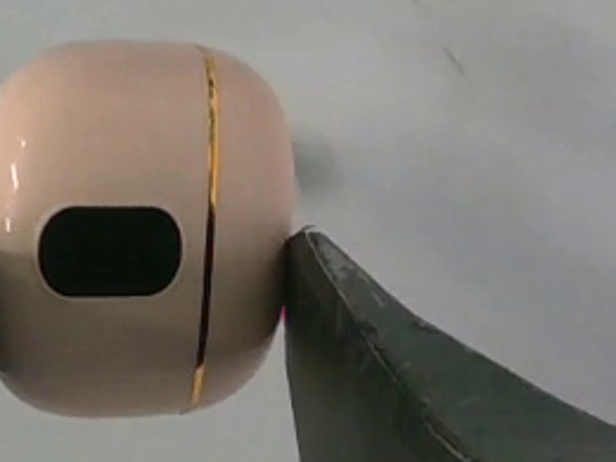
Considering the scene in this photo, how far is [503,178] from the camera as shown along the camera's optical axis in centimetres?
24.1

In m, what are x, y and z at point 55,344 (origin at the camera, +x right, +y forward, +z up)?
(-0.033, 0.130, -0.015)

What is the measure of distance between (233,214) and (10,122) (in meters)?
0.031

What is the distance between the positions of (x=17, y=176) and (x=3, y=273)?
0.042 ft

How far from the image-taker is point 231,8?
21.8cm

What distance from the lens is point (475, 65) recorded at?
234mm

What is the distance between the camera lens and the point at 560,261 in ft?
0.813

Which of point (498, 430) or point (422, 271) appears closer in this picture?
point (498, 430)

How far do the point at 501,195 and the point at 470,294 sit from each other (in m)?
0.024

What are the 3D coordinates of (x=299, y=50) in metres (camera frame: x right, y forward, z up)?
(-0.003, 0.223, 0.040)

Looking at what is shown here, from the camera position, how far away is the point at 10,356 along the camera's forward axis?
130mm

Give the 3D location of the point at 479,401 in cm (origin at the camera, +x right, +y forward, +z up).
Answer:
(1.4, 9.0, -1.4)

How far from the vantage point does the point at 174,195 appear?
0.131 metres

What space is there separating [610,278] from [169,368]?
14.5 cm

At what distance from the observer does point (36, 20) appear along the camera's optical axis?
0.682ft

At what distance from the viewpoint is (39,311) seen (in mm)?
128

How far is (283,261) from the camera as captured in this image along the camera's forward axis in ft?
0.467

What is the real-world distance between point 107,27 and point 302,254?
99mm

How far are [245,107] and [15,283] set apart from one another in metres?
0.038
